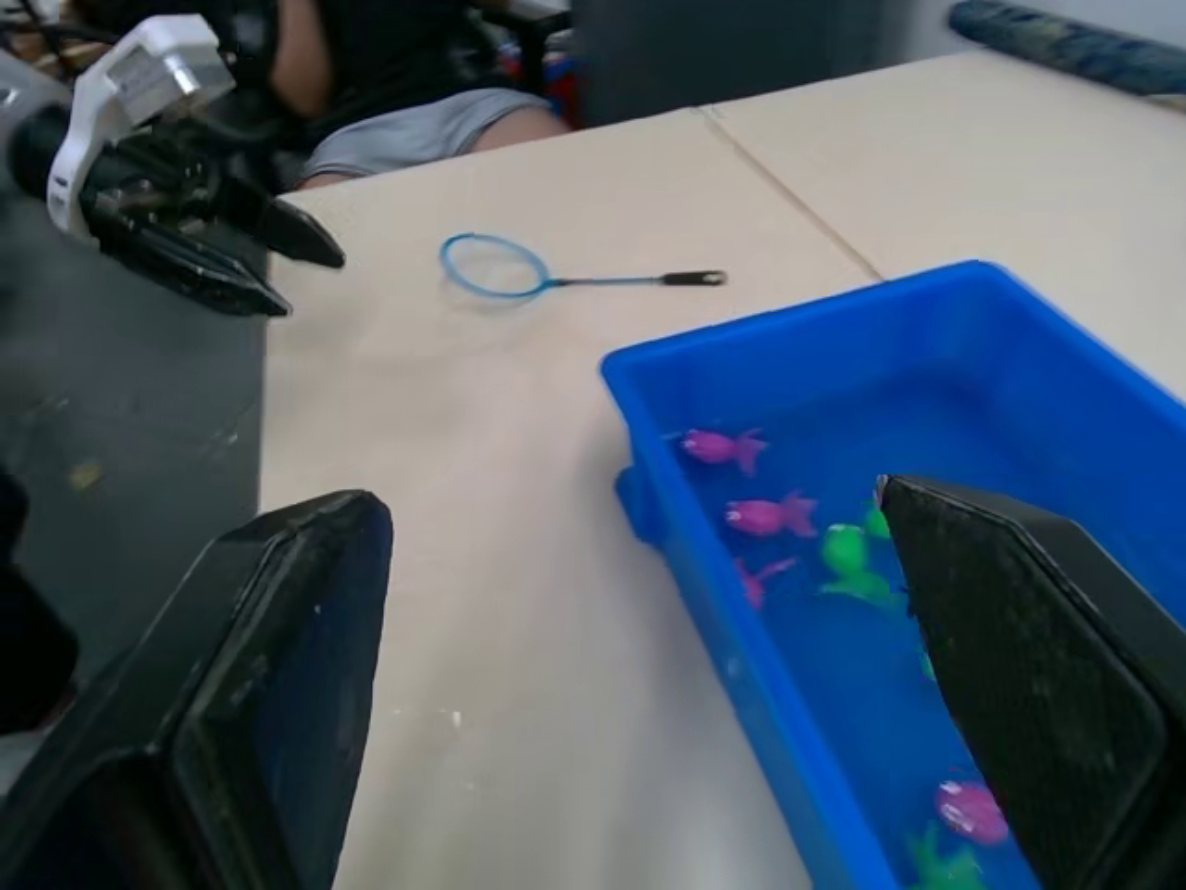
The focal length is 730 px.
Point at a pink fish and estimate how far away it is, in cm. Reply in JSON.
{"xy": [706, 445], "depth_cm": 33.5}
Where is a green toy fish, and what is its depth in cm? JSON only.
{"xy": [845, 551], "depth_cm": 29.7}
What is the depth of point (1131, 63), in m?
0.658
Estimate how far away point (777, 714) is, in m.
0.199
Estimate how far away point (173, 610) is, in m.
0.062
